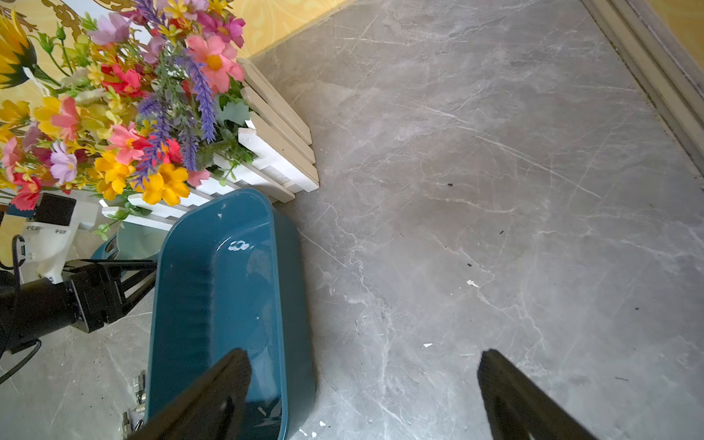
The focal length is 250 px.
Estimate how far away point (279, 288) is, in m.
0.227
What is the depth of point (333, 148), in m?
0.332
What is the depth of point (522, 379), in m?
0.076
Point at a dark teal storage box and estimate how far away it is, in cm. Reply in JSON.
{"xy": [231, 288], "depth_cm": 32.5}
